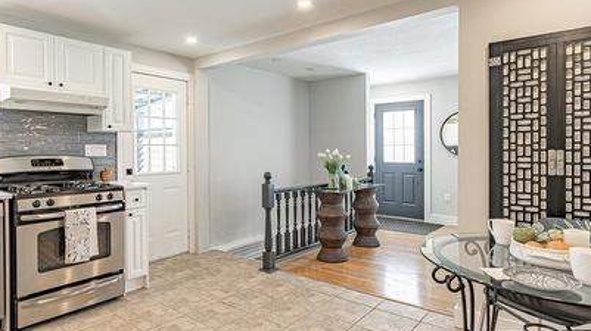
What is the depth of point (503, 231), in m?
1.802
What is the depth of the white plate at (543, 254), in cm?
149.0
